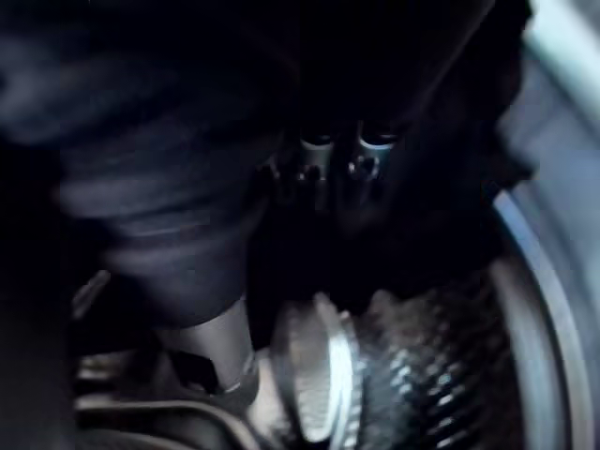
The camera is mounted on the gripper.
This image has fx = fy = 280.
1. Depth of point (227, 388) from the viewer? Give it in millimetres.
Approximately 102 millimetres.
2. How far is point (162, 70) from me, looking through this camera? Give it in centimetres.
Approximately 4.8 centimetres.
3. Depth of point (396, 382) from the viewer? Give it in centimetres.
Approximately 13.6 centimetres.
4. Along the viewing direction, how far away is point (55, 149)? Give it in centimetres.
Approximately 4.8 centimetres.
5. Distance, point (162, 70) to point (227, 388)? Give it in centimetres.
Approximately 9.9 centimetres.
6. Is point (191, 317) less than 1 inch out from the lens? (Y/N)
N.
